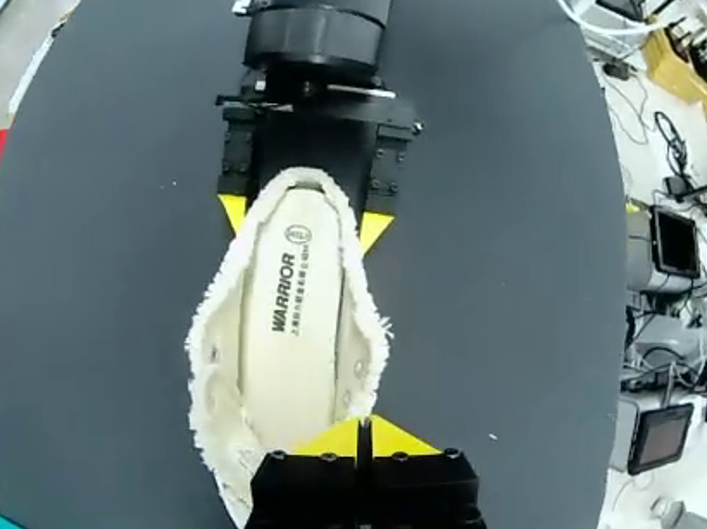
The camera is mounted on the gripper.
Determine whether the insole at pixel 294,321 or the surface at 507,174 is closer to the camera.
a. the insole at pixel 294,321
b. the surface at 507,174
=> a.
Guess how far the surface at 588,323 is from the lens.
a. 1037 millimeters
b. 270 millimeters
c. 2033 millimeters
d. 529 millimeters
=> b.
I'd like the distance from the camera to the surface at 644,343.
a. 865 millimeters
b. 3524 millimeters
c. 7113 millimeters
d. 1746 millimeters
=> a.
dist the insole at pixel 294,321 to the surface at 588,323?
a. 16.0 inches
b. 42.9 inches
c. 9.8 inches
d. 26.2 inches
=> c.
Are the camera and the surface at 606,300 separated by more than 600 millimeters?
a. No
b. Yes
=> a.
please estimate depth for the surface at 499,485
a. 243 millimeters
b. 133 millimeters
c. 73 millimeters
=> a.
